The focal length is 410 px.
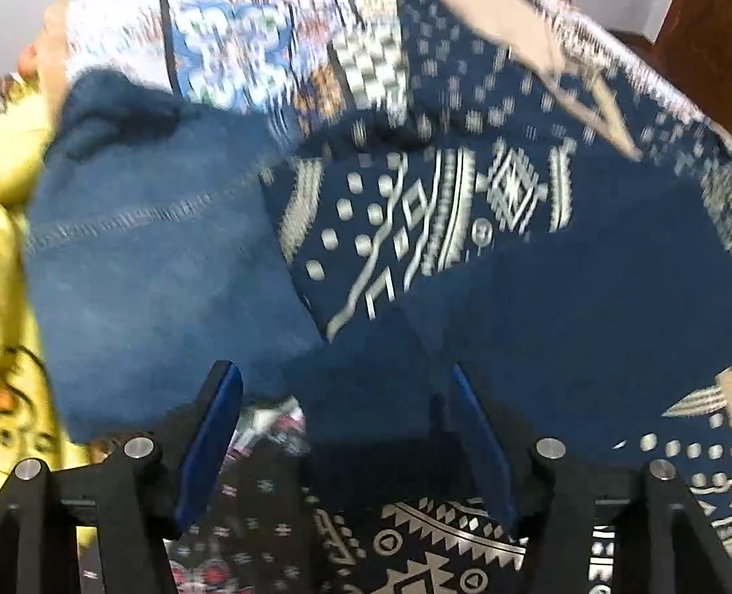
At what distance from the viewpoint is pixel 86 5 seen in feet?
0.818

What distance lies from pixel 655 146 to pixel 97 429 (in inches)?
16.64

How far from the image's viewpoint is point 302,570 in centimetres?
14.5

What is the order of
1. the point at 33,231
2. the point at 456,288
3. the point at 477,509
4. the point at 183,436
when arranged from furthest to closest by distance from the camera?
1. the point at 33,231
2. the point at 456,288
3. the point at 477,509
4. the point at 183,436

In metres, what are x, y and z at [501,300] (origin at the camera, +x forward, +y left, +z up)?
(0.182, -0.063, -0.002)

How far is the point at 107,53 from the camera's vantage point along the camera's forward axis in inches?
10.14

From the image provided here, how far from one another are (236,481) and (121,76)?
0.288 metres

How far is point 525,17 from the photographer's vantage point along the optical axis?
0.963 feet

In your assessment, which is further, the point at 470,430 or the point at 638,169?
the point at 638,169

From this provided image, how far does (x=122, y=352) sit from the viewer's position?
0.651 feet

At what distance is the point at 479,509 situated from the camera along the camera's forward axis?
15.1cm

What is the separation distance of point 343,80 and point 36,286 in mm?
284

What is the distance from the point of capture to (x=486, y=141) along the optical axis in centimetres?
23.3

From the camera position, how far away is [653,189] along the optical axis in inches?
8.54

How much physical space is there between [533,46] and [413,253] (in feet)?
0.765

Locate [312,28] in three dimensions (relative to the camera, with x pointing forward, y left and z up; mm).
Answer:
(359, 54, 284)

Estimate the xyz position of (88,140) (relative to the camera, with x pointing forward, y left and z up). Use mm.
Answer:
(234, 206, 114)

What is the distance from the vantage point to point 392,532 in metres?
0.146

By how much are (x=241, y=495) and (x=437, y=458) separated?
92 mm

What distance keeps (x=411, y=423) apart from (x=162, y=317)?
0.151 meters

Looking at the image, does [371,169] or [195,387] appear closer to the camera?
[195,387]

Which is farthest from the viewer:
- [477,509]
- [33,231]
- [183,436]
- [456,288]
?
[33,231]

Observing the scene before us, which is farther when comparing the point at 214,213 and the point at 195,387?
the point at 214,213
